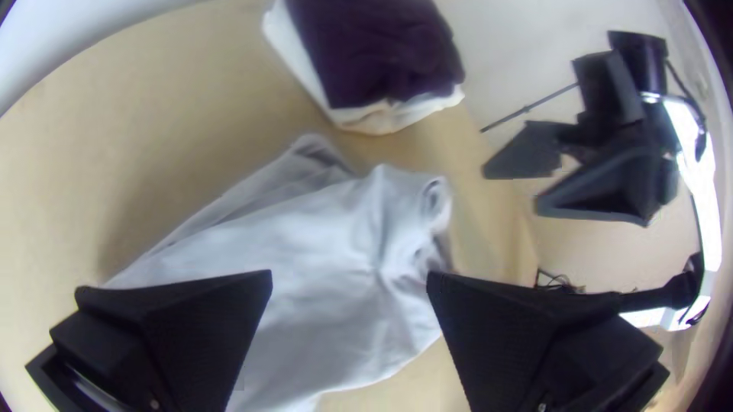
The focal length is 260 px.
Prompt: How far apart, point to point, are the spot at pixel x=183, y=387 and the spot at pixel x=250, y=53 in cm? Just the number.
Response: 30.9

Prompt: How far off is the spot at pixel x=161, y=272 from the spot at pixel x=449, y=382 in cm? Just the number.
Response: 35.0

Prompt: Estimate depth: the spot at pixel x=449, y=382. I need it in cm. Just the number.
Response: 27.9

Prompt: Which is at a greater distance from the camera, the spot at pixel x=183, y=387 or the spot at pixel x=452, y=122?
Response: spot at pixel x=452, y=122

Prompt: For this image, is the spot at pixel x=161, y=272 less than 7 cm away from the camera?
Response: nope

